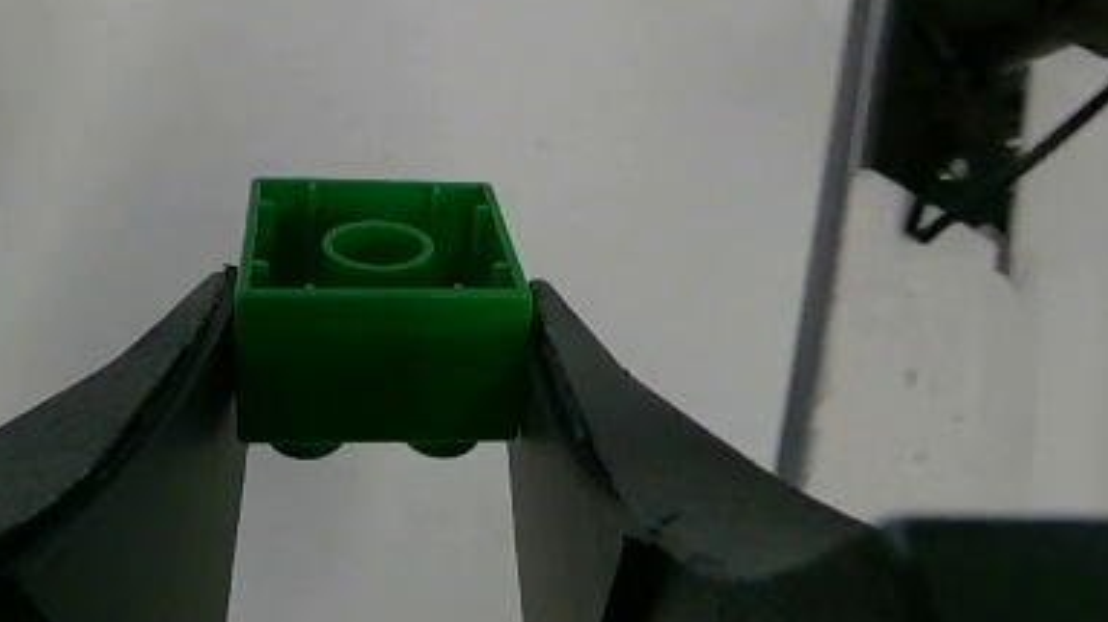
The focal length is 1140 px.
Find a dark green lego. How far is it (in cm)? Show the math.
Position in the image: (383, 319)
Endpoints: (235, 318), (530, 318)
Span in the image = 530 − 235 = 295 px
Physical span ≈ 3.2 cm
Distance = focal length × physical span ÷ span in the image = 1140 × 3.2 ÷ 295 = 12.4 cm
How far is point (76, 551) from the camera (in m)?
0.069
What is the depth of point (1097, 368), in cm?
56.0
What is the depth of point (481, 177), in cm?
42.7
